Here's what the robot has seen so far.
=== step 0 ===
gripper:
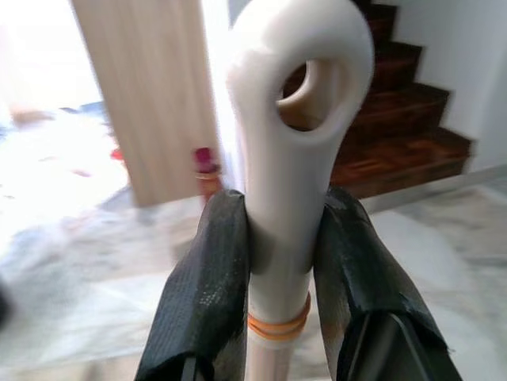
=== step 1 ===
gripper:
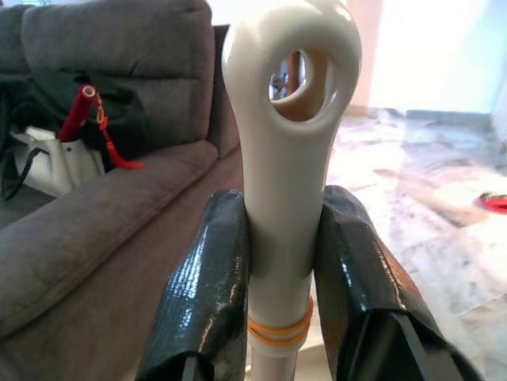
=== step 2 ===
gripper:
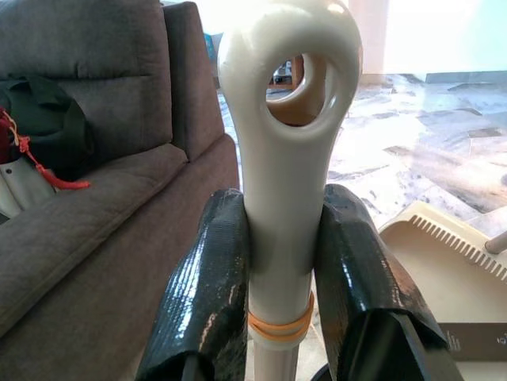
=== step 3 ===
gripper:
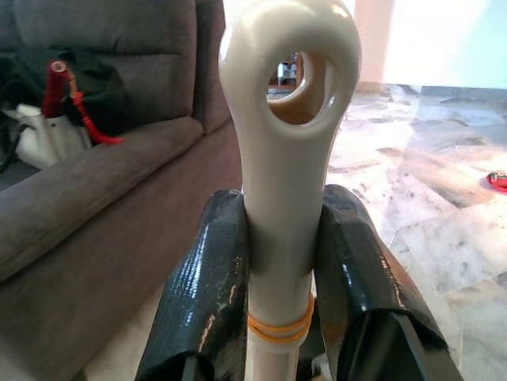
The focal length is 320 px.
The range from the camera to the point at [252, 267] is 8.6 centimetres.
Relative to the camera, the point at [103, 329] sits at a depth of 81.4 centimetres.
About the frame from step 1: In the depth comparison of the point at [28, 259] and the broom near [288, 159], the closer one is the broom near [288, 159].
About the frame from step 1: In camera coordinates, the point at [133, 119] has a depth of 79.2 centimetres.
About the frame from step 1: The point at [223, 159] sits 100.2 centimetres from the camera.
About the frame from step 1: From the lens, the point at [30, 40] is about 103.8 centimetres away.
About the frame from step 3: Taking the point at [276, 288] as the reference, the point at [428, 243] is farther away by 109.2 centimetres.
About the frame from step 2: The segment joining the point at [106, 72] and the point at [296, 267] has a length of 84.6 centimetres.
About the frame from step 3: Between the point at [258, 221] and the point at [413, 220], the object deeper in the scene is the point at [413, 220].
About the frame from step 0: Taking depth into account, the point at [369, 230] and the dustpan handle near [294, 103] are 3.3 centimetres apart.
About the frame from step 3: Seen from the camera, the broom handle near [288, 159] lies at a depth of 6.9 centimetres.
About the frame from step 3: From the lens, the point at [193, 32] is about 89.0 centimetres away.
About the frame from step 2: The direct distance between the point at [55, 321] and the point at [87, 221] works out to 17.8 centimetres.
